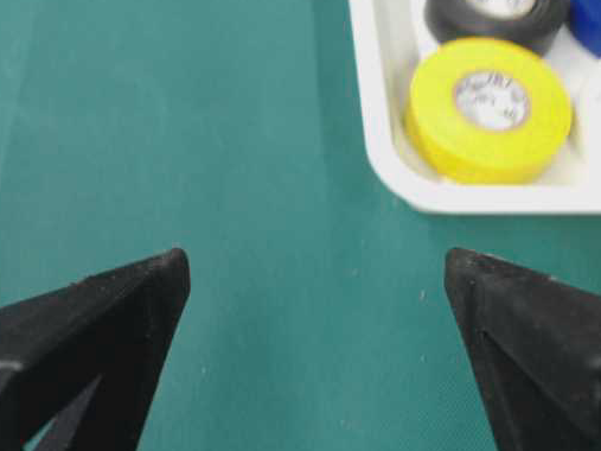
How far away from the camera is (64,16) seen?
38.7 centimetres

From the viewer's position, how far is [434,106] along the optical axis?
0.346 m

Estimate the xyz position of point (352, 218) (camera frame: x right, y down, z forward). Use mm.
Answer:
(23, -3, 335)

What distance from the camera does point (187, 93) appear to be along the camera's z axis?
367mm

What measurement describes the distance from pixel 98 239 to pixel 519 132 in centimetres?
18.8

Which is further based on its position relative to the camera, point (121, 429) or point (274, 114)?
point (274, 114)

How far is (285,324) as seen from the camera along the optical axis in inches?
12.01

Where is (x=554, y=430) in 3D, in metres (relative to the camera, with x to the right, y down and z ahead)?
(0.041, 0.033, 0.121)

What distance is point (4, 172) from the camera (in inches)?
13.15

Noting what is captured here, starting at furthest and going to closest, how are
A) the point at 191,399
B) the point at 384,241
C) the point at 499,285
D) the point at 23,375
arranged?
the point at 384,241, the point at 191,399, the point at 499,285, the point at 23,375

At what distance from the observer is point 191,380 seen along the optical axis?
0.950 ft

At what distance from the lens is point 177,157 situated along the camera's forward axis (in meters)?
0.346

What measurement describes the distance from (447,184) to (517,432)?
0.229m

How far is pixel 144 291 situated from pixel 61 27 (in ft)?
0.944

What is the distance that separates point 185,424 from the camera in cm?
28.0

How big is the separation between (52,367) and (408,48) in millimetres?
328

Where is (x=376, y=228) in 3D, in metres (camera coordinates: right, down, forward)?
(0.033, 0.001, 0.333)

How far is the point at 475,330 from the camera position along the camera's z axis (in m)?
0.141

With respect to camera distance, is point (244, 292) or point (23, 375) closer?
point (23, 375)

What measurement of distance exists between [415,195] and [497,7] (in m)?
0.143

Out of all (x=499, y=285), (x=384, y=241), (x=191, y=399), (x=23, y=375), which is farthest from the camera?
(x=384, y=241)

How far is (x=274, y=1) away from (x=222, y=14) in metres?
0.029

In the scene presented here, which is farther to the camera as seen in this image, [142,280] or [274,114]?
[274,114]
